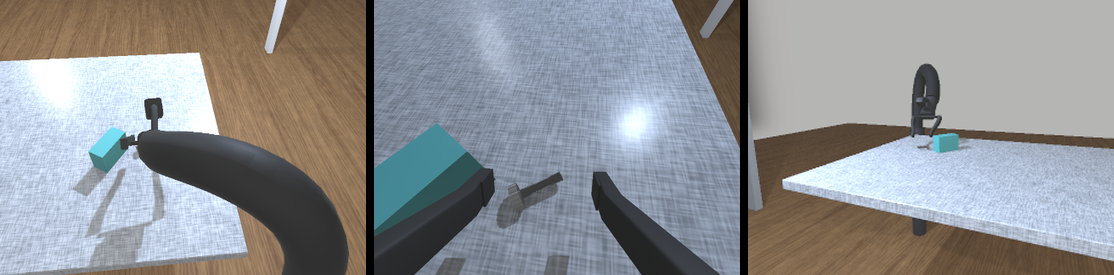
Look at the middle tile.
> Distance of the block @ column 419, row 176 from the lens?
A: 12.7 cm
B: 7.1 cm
A: 12.7 cm
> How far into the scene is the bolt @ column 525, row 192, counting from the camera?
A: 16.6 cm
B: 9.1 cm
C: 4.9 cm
A: 16.6 cm
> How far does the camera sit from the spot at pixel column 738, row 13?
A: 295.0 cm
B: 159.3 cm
B: 159.3 cm
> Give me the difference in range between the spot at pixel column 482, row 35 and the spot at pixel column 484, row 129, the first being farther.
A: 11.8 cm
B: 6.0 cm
A: 11.8 cm
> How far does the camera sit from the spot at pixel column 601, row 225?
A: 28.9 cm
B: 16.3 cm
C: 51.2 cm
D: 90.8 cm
B: 16.3 cm
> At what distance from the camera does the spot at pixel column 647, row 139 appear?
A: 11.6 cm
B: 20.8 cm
B: 20.8 cm
